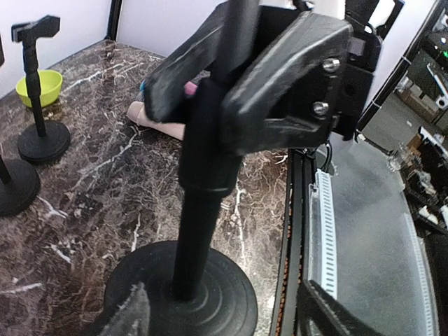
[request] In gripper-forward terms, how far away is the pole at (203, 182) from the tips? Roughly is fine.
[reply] 2 centimeters.
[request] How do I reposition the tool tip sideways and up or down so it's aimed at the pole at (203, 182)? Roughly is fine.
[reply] Left: 1 centimeter and up: 4 centimeters.
